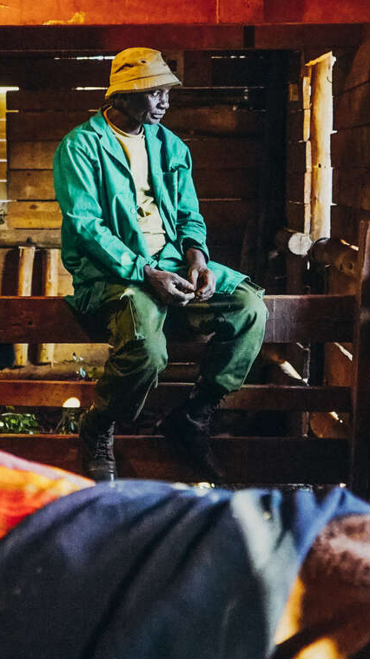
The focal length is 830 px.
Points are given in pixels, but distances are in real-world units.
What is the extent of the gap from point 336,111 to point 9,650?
255 inches

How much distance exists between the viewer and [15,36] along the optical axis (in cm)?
654

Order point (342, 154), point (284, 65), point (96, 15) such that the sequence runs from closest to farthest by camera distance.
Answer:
1. point (96, 15)
2. point (342, 154)
3. point (284, 65)

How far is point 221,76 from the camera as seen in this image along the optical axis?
29.6 feet

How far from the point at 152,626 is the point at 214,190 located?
27.6 feet

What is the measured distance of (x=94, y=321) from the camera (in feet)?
14.8

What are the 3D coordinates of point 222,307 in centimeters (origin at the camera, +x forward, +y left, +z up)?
(429, -19, 12)

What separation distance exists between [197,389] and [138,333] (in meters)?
0.63

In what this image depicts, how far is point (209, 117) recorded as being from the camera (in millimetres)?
9163

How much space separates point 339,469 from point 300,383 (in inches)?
93.7

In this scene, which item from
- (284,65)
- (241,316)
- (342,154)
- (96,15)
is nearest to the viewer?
(241,316)

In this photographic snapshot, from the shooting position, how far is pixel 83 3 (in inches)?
209

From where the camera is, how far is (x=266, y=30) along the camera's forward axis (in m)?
6.43

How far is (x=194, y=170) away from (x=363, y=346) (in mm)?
4748

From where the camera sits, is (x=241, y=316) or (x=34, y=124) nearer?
(x=241, y=316)

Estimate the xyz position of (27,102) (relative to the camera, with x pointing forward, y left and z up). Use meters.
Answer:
(9.12, 1.79, 2.59)

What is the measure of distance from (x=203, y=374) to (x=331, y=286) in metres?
3.16

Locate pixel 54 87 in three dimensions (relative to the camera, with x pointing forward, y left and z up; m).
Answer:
(9.04, 1.47, 2.74)

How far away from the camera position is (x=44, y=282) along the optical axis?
882 cm

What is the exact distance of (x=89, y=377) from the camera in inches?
345

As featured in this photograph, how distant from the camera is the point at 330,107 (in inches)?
309

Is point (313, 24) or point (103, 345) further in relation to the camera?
point (103, 345)

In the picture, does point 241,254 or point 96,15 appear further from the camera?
point 241,254
